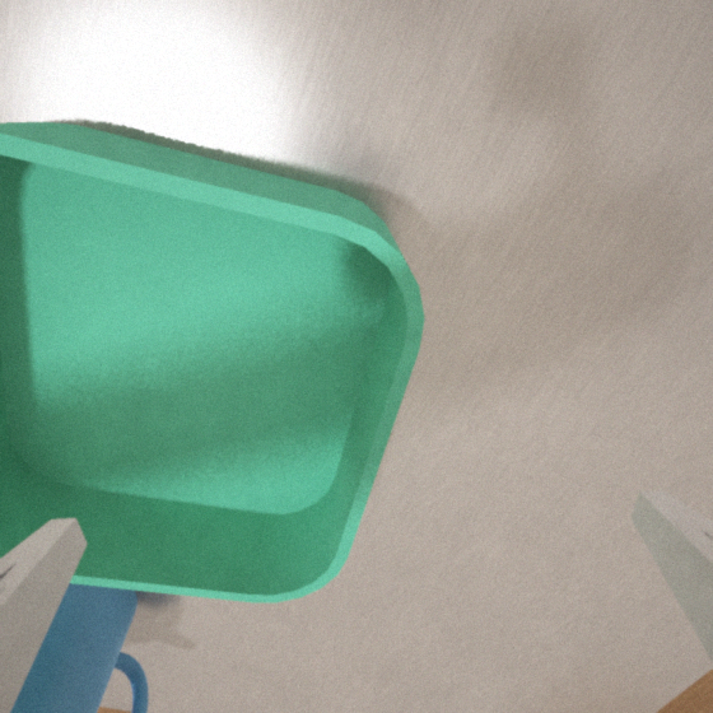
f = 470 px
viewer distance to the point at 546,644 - 38.8 centimeters.
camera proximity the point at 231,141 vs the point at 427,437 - The point at 231,141.
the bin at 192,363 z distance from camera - 24.8 centimeters.
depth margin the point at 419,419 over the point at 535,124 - 7.0 centimeters.
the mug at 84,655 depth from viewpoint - 27.4 centimeters.
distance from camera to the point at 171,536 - 26.8 centimeters.
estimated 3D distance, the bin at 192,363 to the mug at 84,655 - 18.7 centimeters.
